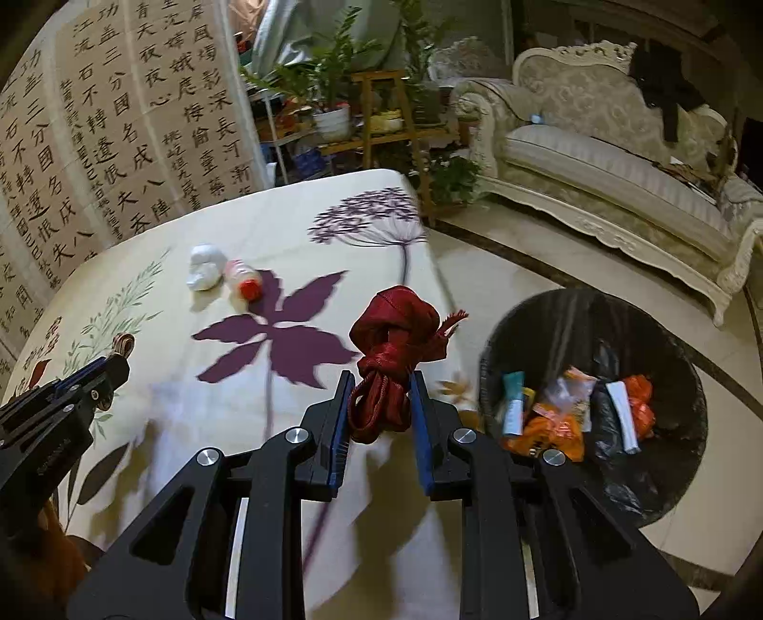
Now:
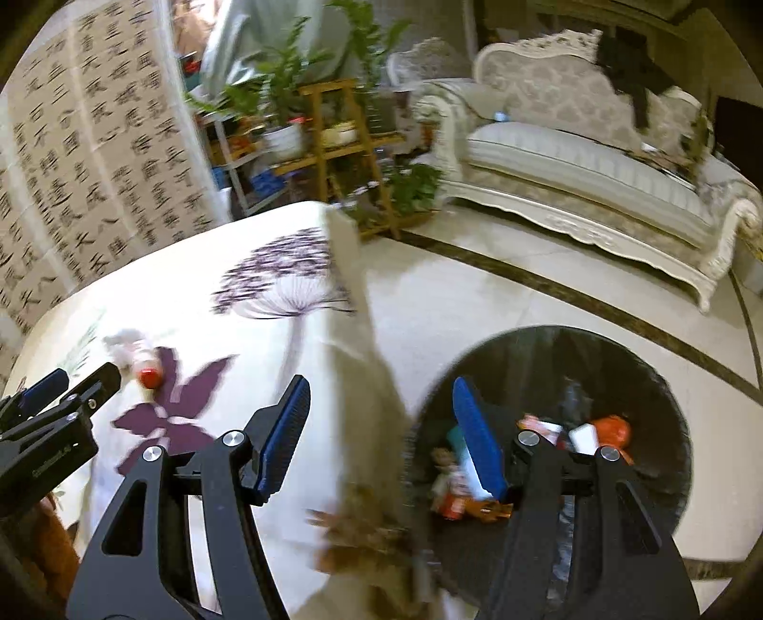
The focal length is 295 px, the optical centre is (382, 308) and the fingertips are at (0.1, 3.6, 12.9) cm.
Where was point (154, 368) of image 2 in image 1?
[255, 281]
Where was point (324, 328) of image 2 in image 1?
[428, 255]
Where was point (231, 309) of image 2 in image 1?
[332, 240]
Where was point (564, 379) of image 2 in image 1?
[598, 340]
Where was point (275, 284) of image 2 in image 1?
[372, 223]
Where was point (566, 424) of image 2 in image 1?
[601, 378]
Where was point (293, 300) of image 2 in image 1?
[395, 234]
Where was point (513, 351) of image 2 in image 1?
[558, 305]
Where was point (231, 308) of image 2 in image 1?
[332, 239]
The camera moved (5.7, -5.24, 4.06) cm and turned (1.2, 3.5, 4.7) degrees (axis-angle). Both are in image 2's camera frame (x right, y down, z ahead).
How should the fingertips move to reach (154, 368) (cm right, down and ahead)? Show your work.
In image 1: (255, 281)
Lens distortion: too large to triangulate
Estimated depth ≈ 16.4 cm
Right of the camera ≈ -16.7 cm
Down from the camera ≈ 4.4 cm
Offset = (right, down, depth) - fingertips = (-16.7, 4.4, 16.4) - (0.1, 3.6, 12.9) = (-16.8, 0.8, 3.5) cm
Would closing now pinch that exact spot? no
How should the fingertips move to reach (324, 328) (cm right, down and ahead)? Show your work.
In image 1: (428, 255)
Lens distortion: small
Without the rotation = (428, 255) rotated by (-1.2, -3.5, -4.7) degrees = (405, 259)
Disparity in x = 405 - 324 = 81 px
Pixels from centre = 405 - 382 = 23 px
Depth = (focal length · move right - pixels from centre · move ahead) / disparity = (295 · 5.7 - 23 · 4.06) / 81 = (1681.5 - 93.38) / 81 = 1588.12 / 81 = 19.6 cm
Right of the camera = (x - centre x) · depth / focal length = (324 - 382) · 19.6 / 295 = -3.9 cm
Down from the camera = (y - centre y) · depth / focal length = (328 - 308) · 19.6 / 295 = 1.3 cm
Offset = (right, down, depth) - fingertips = (-3.9, 1.3, 19.6) - (0.1, 3.6, 12.9) = (-4.0, -2.3, 6.7) cm
Would closing now pinch that exact spot? no
